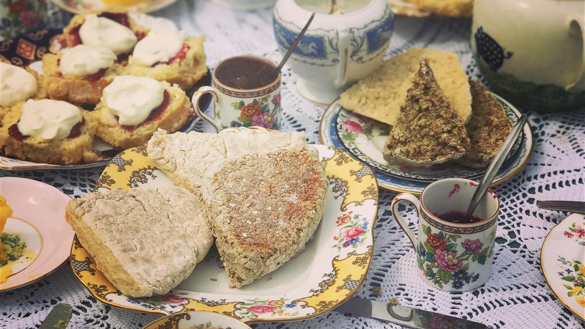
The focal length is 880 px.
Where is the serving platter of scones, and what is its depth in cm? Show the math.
Pixel: (248, 218)
Endpoints: (75, 230), (374, 218)
Span in the image = √((374 − 75)² + (230 − 218)²) = 299 px
True span ≈ 21.7 cm
Distance from the camera = focal length × true span ÷ span in the image = 880 × 21.7 ÷ 299 = 63.9 cm
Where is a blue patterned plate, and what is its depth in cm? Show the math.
Pixel: (408, 176)
Endpoints: (320, 137), (524, 164)
Span in the image = √((524 − 320)² + (164 − 137)²) = 206 px
True span ≈ 17.7 cm
Distance from the camera = focal length × true span ÷ span in the image = 880 × 17.7 ÷ 206 = 75.6 cm
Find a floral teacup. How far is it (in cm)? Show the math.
Pixel: (450, 239)
Endpoints: (438, 180), (464, 290)
Span in the image = √((464 − 438)² + (290 − 180)²) = 113 px
True span ≈ 8.1 cm
Distance from the camera = focal length × true span ÷ span in the image = 880 × 8.1 ÷ 113 = 63.1 cm
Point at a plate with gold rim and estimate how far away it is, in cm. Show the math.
Pixel: (278, 287)
Endpoints: (72, 266), (372, 242)
Span in the image = √((372 − 72)² + (266 − 242)²) = 301 px
True span ≈ 21.6 cm
Distance from the camera = focal length × true span ÷ span in the image = 880 × 21.6 ÷ 301 = 63.1 cm
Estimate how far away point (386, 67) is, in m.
0.83
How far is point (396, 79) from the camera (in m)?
0.82
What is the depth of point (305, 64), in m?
0.81
